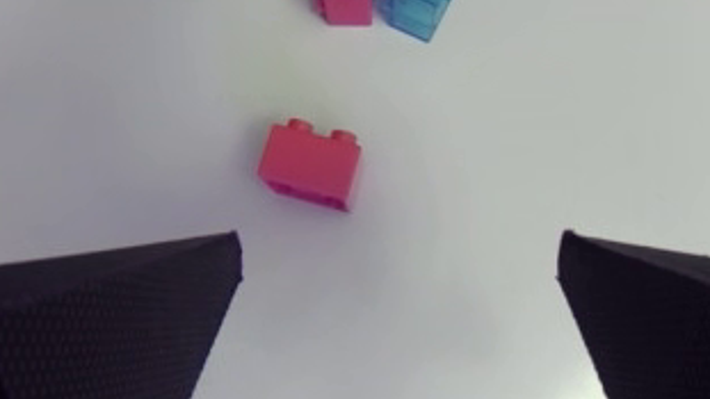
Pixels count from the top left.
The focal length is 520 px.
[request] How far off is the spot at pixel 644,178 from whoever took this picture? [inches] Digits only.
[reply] 7.8
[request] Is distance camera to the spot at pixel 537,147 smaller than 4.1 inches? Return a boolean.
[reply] False
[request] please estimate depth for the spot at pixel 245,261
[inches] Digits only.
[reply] 7.8
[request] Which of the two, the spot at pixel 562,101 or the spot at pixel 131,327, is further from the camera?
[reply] spot at pixel 562,101
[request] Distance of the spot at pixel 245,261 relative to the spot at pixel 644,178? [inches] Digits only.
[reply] 6.6
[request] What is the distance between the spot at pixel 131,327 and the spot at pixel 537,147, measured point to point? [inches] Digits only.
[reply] 6.9
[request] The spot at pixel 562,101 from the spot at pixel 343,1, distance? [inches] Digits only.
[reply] 4.0
